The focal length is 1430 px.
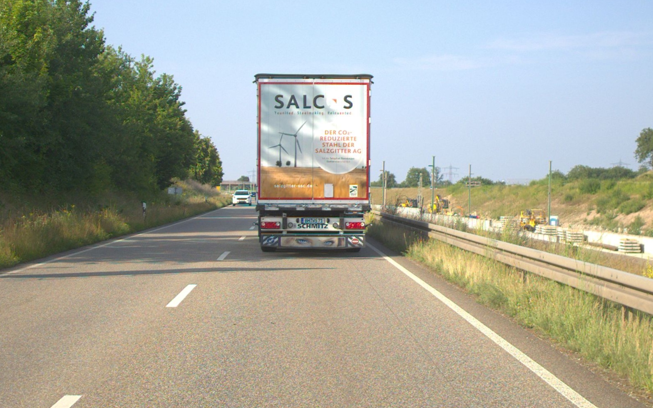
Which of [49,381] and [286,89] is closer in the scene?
[49,381]

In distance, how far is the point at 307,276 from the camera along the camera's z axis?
24715mm

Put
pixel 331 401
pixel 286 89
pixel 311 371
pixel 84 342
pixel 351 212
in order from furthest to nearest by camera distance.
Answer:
1. pixel 351 212
2. pixel 286 89
3. pixel 84 342
4. pixel 311 371
5. pixel 331 401

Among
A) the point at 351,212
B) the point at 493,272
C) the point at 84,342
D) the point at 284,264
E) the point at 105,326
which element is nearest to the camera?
the point at 84,342

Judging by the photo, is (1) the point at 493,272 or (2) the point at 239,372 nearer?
(2) the point at 239,372

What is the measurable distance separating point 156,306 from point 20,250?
11.4 meters

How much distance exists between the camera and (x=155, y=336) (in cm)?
1475

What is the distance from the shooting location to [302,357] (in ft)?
42.3

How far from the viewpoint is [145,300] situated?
63.2ft

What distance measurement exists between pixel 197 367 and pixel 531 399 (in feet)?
10.2

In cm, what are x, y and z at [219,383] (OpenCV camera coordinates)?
(-85, 141, 1129)

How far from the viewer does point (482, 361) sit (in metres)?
12.9

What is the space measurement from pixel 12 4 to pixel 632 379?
45.1 metres

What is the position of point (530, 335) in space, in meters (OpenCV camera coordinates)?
(2.16, 1.38, 15.07)

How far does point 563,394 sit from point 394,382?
1421mm

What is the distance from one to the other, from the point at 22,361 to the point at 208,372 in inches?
72.1

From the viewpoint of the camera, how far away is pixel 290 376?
38.4 feet

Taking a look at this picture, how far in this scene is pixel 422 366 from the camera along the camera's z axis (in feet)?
40.9

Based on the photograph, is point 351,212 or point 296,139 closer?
point 296,139

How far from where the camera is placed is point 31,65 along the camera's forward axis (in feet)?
172

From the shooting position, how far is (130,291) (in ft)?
69.1

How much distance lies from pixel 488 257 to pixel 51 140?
29.6 metres

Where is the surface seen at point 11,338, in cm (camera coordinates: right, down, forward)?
(-323, 137, 1458)
